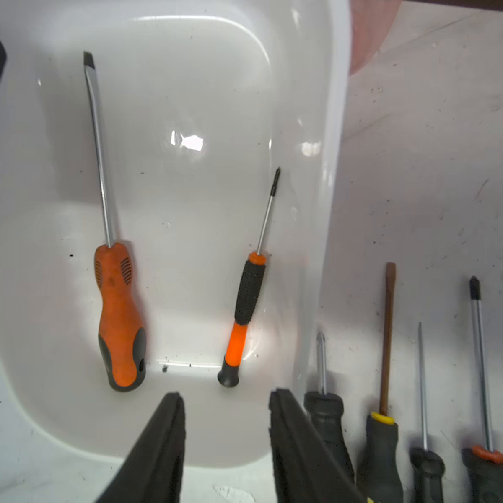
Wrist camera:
Scanning this image right to left, as in Arabic, would you reach the flat-blade screwdriver near (493, 474) after or before the centre? before
If the image were wrongly displayed as its mirror image, which way would one look from the black-handled screwdriver near (323, 404) to find the flat-blade screwdriver near (493, 474), left or right? left
